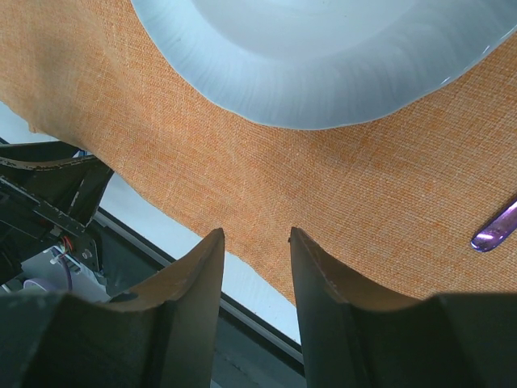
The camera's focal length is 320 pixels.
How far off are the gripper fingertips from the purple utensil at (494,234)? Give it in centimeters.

12.6 centimeters

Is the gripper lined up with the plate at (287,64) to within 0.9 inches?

no

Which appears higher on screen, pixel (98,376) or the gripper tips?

the gripper tips

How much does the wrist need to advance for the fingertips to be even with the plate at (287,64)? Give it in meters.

0.070 meters

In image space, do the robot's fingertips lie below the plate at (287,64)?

yes

